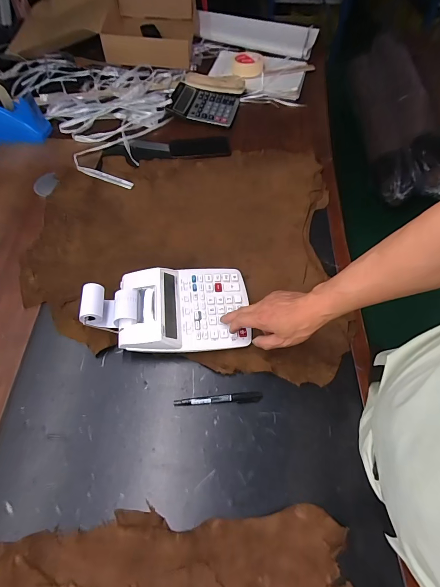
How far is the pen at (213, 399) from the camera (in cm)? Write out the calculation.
Edge pixels: (173, 403), (262, 396)
Physical size parallel to the image plane: about 14.2 cm
Size in the image = sqrt((262 - 173)^2 + (403 - 396)^2) = 89 px
Focal length: about 320 px
Distance from the camera = focal length * physical size / size in the image = 320 * 14.2 / 89 = 51.1 cm
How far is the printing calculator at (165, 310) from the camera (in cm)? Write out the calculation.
Edge pixels: (80, 304), (248, 304)
Physical size parallel to the image plane: about 29.7 cm
Size in the image = 248 - 80 = 168 px
Distance from the camera = focal length * physical size / size in the image = 320 * 29.7 / 168 = 56.6 cm
